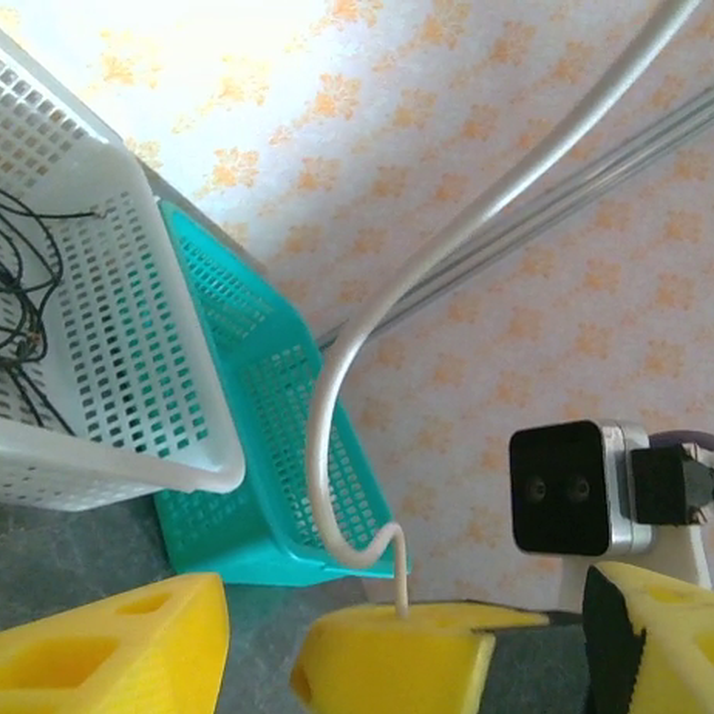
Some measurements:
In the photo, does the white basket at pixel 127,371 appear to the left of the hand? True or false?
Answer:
True.
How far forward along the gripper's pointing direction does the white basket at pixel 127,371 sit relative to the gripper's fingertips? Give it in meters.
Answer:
Along the gripper's pointing direction, the white basket at pixel 127,371 lies ahead of the fingertips by 0.317m.
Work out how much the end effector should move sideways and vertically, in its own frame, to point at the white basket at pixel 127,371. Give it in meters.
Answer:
The in-plane displacement from the gripper axis to the white basket at pixel 127,371 amounts to 0.203m left and 0.116m down.
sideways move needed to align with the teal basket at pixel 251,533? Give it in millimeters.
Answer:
I need to move sideways to line up with the teal basket at pixel 251,533, and the move is 107mm left.
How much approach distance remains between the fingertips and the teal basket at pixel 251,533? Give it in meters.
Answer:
Looking down the gripper's axis, the fingertips are behind the teal basket at pixel 251,533 by 0.246m.
